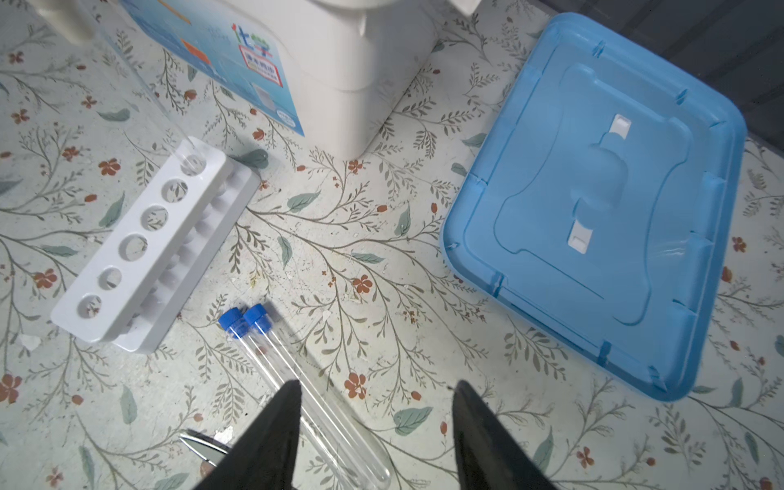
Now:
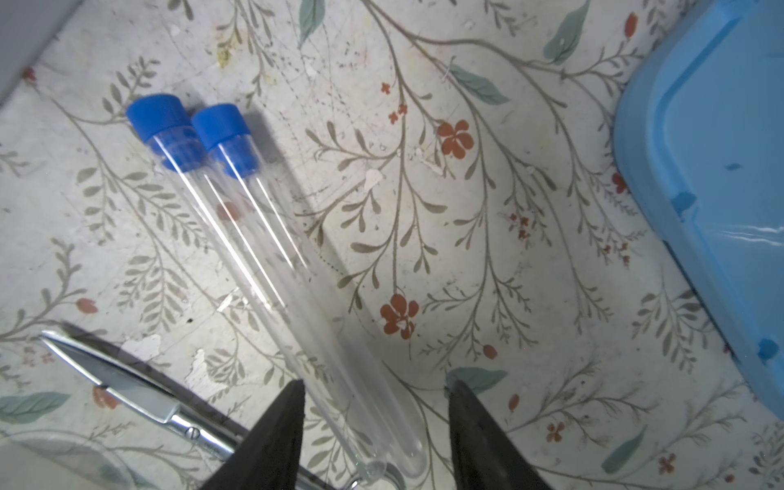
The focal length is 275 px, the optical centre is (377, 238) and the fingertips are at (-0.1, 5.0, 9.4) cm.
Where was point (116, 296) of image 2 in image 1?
[211, 409]
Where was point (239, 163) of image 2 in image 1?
[263, 327]
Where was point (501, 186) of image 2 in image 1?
[393, 299]
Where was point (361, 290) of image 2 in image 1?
[331, 375]
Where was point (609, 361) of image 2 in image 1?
[499, 384]
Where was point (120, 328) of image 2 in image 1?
[213, 426]
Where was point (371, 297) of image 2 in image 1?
[337, 377]
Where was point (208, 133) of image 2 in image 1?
[250, 318]
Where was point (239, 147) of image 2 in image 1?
[263, 320]
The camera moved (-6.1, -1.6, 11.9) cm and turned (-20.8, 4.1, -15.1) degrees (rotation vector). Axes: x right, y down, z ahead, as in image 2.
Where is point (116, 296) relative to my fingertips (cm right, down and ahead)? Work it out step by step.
Match in image 1: (211, 409)
Lens distortion: small
Corrected for the turn = (211, 409) rotated by (20.8, -4.1, 15.1) degrees = (180, 252)
Shift in x = 180 − 116 = 64 px
Pixels from centre = 180 − 377 = -197 px
Depth = (focal length × move right − pixels from centre × move ahead) / shift = (275 × (-6.1) − (-197) × 11.9) / 64 = (-1677.5 − (-2344.3)) / 64 = 666.8 / 64 = 10.4 cm
Right of the camera = (x − centre x) × depth / focal length = (116 − 377) × 10.4 / 275 = -9.9 cm
Down from the camera = (y − centre y) × depth / focal length = (296 − 238) × 10.4 / 275 = 2.2 cm
From the fingertips = (right, down, depth) − fingertips = (-9.9, 2.2, 10.4) − (-0.1, 5.0, 9.4) = (-9.8, -2.8, 1.0) cm
Between the fingers? no
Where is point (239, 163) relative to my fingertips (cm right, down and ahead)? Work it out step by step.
Match in image 1: (263, 327)
Lens distortion: small, but non-square pixels can throw off triangulation
Depth ≈ 9.3 cm
Right of the camera = (x − centre x) × depth / focal length = (239 − 377) × 9.3 / 275 = -4.7 cm
Down from the camera = (y − centre y) × depth / focal length = (163 − 238) × 9.3 / 275 = -2.5 cm
From the fingertips = (right, down, depth) − fingertips = (-4.7, -2.5, 9.3) − (-0.1, 5.0, 9.4) = (-4.6, -7.5, -0.1) cm
Between the fingers? no
